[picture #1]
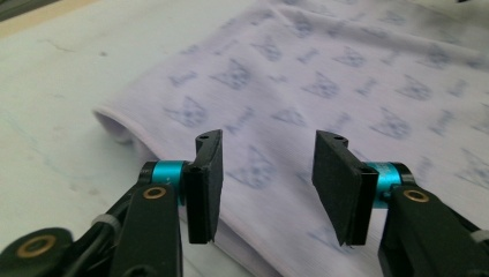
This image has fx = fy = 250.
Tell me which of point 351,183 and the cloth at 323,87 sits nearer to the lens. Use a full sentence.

Looking at point 351,183 and the cloth at 323,87, what sits nearer the lens is point 351,183.

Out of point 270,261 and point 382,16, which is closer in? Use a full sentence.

Measured from the camera, the closer of point 270,261 and point 382,16 is point 270,261.

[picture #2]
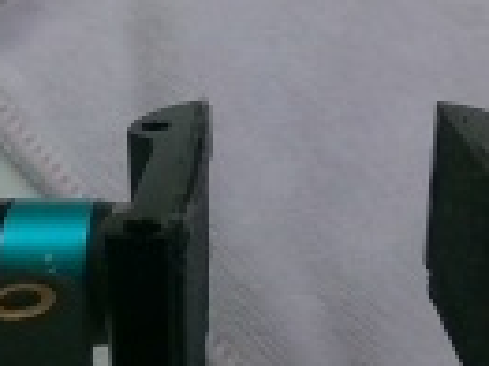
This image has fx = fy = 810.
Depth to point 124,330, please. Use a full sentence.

Looking through the camera, point 124,330 is about 7.5 cm away.

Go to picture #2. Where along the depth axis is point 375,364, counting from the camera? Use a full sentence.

From the lens, point 375,364 is about 14.4 cm away.

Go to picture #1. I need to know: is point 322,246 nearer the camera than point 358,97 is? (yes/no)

yes

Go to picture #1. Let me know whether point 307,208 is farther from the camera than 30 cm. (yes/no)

no

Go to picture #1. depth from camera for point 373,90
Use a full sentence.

Seen from the camera, point 373,90 lies at a depth of 22.1 cm.

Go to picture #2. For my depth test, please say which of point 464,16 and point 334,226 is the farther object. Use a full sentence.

Of point 464,16 and point 334,226, the one farther from the camera is point 464,16.

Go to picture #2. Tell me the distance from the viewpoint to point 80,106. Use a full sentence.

Point 80,106 appears at a camera distance of 16.3 cm.

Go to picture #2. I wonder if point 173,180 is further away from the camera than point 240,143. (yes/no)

no

